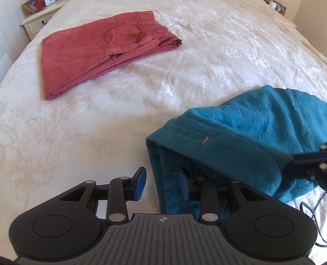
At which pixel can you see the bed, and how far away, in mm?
(79, 120), 204 mm

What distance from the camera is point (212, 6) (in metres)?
0.55

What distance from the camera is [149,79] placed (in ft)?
0.86

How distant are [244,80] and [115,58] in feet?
0.84

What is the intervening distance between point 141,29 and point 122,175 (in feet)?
1.06

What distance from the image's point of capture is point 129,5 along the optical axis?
0.43 meters

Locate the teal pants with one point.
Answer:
[244,131]

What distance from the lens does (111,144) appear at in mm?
194

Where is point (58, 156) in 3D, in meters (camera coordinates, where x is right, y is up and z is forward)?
(-0.138, -0.031, 0.173)

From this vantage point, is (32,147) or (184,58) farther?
(184,58)

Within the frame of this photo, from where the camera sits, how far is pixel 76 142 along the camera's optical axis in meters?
0.19

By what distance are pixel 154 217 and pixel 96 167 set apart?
139mm

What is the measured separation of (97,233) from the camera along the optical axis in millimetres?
49

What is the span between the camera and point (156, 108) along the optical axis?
0.754 ft

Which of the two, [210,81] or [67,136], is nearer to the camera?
[67,136]

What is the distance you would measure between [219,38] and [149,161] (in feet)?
1.25

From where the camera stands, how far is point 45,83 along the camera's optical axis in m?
0.22

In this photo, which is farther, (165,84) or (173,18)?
(173,18)

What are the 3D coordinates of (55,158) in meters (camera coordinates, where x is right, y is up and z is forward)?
(-0.141, -0.034, 0.171)
